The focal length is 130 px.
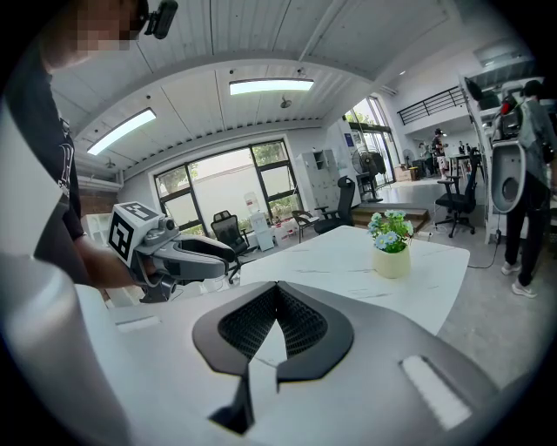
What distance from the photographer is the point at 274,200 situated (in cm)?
344.3

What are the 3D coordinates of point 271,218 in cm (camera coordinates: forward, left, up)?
(342.1, 20.1, -1.6)

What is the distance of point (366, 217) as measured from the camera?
2.656m

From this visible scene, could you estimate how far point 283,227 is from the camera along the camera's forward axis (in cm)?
279.0

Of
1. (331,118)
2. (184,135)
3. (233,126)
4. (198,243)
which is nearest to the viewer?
(198,243)

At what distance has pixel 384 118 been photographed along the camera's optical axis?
4.389 metres

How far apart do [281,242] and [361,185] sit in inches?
120.90

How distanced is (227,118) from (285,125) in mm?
1464

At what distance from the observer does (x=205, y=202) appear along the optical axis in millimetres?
2971

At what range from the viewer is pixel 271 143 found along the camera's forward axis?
330.2 centimetres

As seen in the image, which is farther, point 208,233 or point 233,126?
point 208,233

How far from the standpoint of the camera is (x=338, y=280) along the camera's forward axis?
0.381 metres

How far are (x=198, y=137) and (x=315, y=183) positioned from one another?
2876 mm

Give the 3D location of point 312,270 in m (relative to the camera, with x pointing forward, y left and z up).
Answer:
(0.481, -0.129, -0.206)

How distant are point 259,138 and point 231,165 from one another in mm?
975

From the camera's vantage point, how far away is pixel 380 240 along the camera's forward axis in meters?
0.292

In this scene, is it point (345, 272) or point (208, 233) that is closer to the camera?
point (345, 272)

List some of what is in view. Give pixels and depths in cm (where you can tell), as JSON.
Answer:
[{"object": "person", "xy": [524, 218]}, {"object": "potted plant", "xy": [391, 253], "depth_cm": 29.5}, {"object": "white marble table", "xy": [339, 257], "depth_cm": 50.5}]
